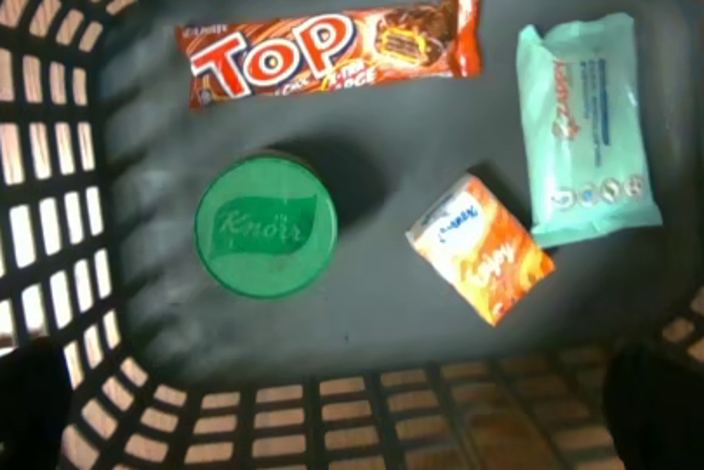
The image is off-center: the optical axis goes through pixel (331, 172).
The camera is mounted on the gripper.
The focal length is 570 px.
Position of the candy bar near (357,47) w.r.t. the fingertips, camera axes x forward, y left, z up, in millimeters. Answer: (224, -15, 103)
Relative to the point where the closed fingertips meet, find the position of the teal packet along the camera axes x forward, y left, z up. Give the answer in millimeters. Answer: (224, -140, 93)
